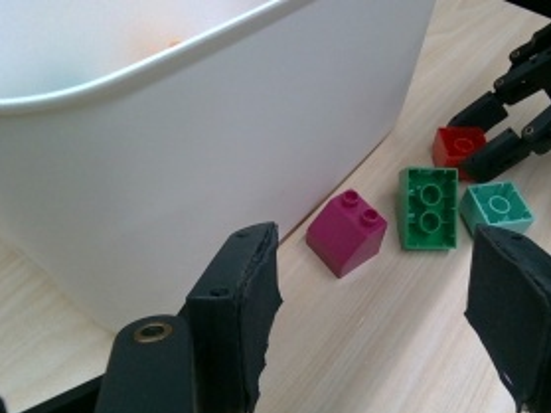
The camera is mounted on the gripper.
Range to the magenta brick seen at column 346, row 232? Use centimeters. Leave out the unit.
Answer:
23.4
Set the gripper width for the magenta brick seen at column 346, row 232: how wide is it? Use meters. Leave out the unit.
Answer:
0.043
